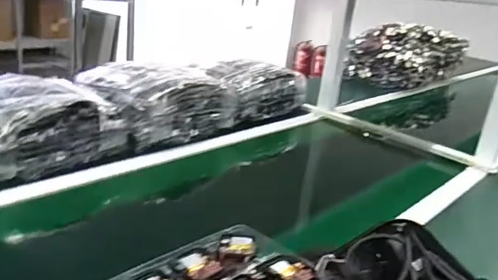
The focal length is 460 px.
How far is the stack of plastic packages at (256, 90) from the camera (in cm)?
124.4
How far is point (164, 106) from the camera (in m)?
0.991
